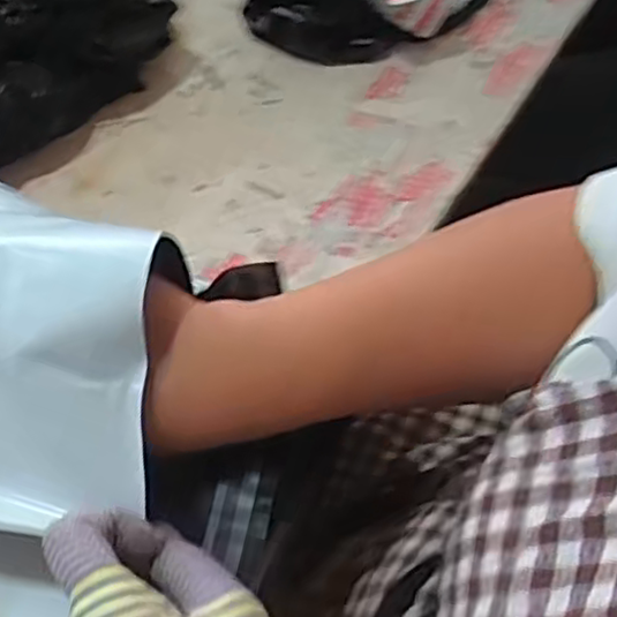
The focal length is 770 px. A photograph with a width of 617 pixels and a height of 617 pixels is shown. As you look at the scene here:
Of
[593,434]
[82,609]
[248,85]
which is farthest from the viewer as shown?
[248,85]

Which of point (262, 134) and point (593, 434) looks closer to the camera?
point (593, 434)

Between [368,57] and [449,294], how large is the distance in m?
0.327

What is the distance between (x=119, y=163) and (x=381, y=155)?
0.191m

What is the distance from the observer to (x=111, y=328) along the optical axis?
0.322 meters

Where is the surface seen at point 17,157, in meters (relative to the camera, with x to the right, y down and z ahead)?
(-0.208, -0.109, 0.527)

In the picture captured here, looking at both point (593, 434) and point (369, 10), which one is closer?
point (593, 434)

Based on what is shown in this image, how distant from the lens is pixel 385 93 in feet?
2.022

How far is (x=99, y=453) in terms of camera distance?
0.320 metres

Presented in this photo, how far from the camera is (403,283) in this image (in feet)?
1.237

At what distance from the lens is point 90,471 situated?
0.318 meters

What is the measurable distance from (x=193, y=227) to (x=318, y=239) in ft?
0.278

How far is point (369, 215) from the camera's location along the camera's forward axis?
543 mm

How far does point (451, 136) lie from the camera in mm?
593

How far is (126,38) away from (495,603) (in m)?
0.445

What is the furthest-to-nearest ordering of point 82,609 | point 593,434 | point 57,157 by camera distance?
point 57,157
point 593,434
point 82,609

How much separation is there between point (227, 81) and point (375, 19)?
5.08 inches

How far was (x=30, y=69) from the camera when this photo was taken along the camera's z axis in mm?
515

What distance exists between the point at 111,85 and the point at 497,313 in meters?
0.351

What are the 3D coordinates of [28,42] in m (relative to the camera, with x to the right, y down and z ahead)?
(-0.196, -0.188, 0.514)

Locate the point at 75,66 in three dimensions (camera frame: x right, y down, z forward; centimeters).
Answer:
(-16.9, -17.7, 53.8)

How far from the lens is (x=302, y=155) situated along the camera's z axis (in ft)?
1.879
